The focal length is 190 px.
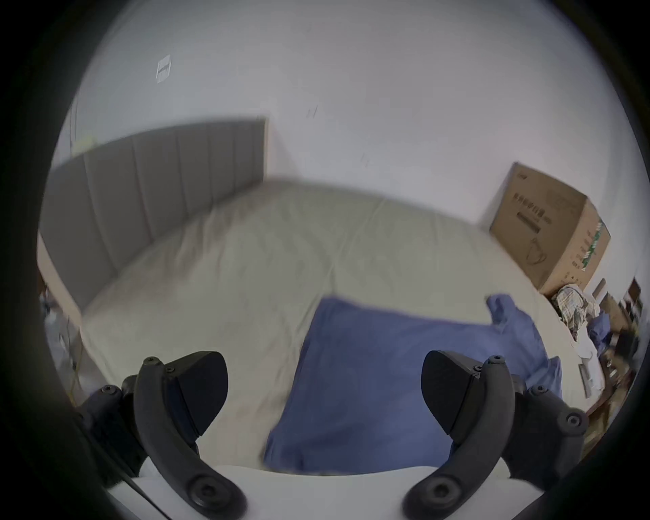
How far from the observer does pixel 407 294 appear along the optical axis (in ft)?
1.36

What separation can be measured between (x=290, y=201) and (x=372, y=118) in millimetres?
636

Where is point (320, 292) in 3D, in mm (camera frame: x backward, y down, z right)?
(-393, 65, -10)

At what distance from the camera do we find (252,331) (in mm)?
300

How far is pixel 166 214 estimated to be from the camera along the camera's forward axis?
0.47 meters

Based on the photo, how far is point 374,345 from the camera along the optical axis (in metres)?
0.30

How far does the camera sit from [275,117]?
89.4 cm

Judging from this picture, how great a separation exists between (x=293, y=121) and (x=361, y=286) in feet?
3.31

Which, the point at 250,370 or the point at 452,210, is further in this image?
the point at 452,210

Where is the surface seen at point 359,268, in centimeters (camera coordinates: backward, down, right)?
(-47.0, 2.0, 8.4)

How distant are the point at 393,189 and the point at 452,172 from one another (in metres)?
0.37

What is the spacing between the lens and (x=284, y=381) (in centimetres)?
24.1

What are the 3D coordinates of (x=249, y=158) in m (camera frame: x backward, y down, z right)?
(-0.837, -0.520, -0.386)

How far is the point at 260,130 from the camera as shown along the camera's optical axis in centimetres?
85.2

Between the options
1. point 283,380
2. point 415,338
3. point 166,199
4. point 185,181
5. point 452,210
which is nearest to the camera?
point 283,380

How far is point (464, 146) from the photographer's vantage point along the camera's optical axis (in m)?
0.75

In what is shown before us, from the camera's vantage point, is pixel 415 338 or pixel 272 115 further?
pixel 272 115

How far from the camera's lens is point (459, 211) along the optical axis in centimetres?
96.5

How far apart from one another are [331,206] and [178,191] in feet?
1.94

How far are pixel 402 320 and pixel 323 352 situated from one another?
6.69 inches

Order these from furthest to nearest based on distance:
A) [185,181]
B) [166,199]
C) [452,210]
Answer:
[452,210] → [185,181] → [166,199]

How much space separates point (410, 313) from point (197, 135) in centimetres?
85.0

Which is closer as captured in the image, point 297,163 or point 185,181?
point 185,181
